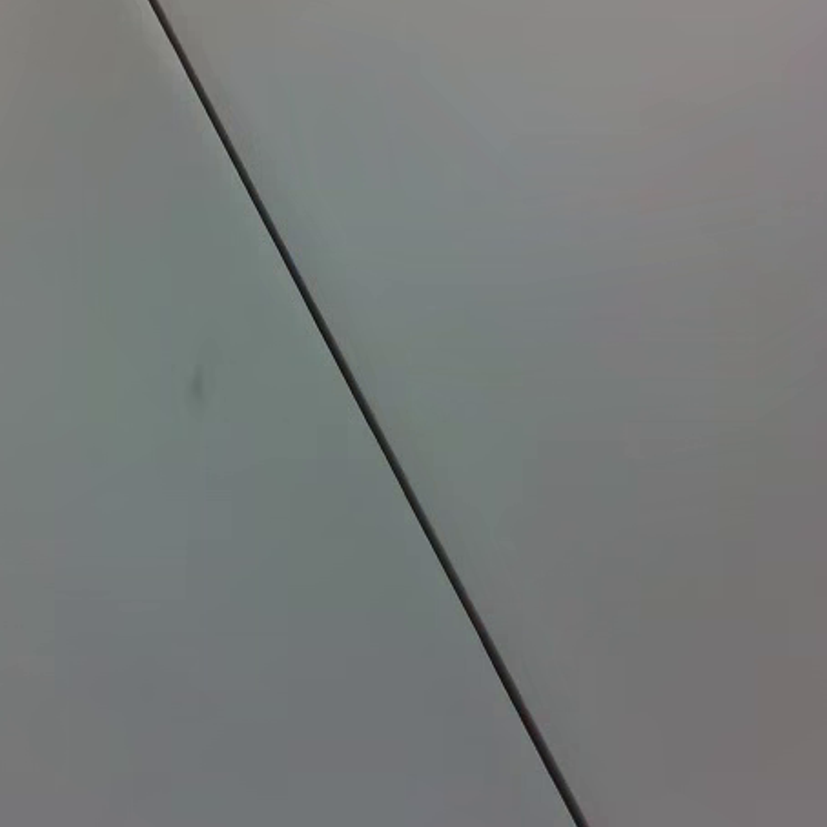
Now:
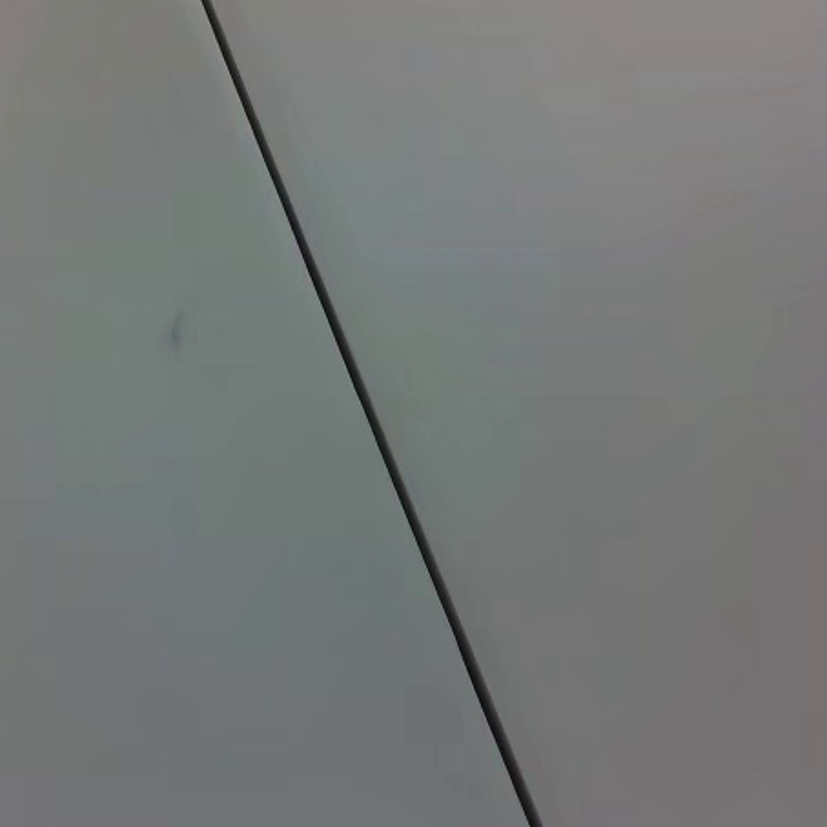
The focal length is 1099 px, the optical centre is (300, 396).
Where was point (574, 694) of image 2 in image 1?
[593, 678]
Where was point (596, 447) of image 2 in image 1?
[590, 448]
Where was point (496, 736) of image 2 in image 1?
[525, 723]
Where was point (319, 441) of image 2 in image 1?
[334, 466]
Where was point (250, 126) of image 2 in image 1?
[241, 180]
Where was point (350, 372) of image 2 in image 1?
[357, 399]
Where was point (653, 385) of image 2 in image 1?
[637, 386]
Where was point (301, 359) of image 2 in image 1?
[310, 392]
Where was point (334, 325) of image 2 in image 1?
[337, 357]
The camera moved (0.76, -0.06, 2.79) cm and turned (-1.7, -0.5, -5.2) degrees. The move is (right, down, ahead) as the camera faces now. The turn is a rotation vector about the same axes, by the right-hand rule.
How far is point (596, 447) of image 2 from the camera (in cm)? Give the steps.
In image 1: (590, 448)
Lens distortion: small
With the camera's turn undone = (590, 448) rotated by (1.7, 0.5, 5.2) degrees = (595, 442)
Parallax in y = 442 − 447 = -5 px, too small to triangulate
Depth by eye ≈ 35.2 cm
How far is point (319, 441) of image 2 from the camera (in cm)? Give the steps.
In image 1: (334, 466)
Lens distortion: small
With the camera's turn undone = (334, 466) rotated by (1.7, 0.5, 5.2) degrees = (339, 437)
Parallax in x = 339 − 319 = 20 px
Pixels from centre = 339 − 300 = 39 px
Depth = (focal length × move right − pixels from centre × move ahead) / parallax = (1099 × 0.76 − 39 × 2.79) / 20 = (835.24 − 108.81) / 20 = 726.43 / 20 = 36.3 cm
